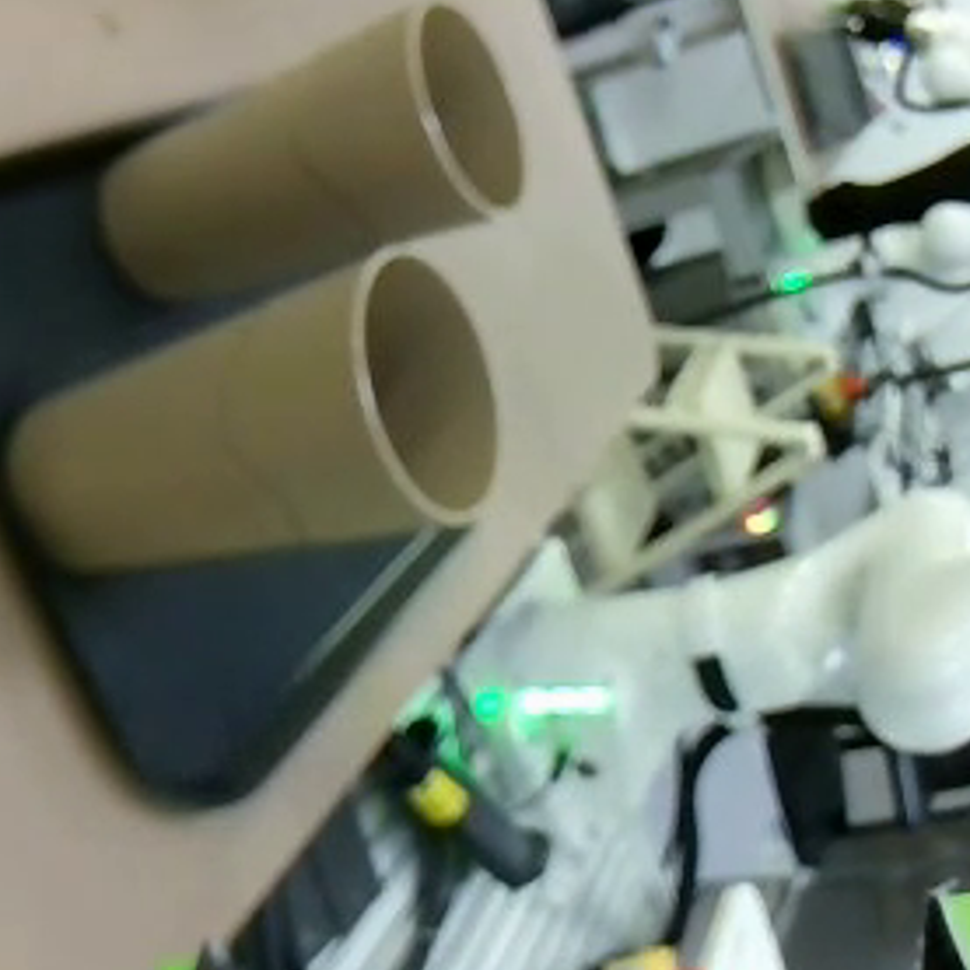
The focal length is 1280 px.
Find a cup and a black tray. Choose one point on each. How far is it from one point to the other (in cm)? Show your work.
Cup: at (379, 145), depth: about 42.6 cm
Black tray: at (208, 663), depth: about 50.9 cm
Gap in the image plane: about 20.3 cm
Depth gap = 50.9 - 42.6 = 8.3 cm
Total distance = sqrt(gap in the image plane^2 + depth gap^2) = sqrt(20.3^2 + 8.3^2) = 21.9 cm
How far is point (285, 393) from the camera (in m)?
0.360
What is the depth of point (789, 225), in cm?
232.4
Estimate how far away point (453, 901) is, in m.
0.917
